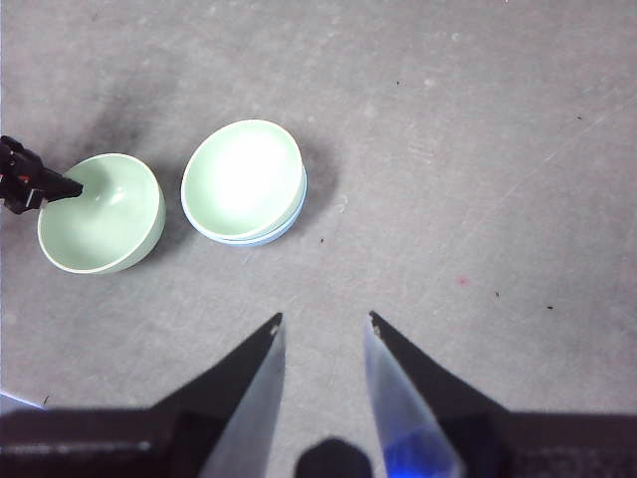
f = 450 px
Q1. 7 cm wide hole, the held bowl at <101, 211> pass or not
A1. no

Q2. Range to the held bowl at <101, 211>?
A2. approximately 536 mm

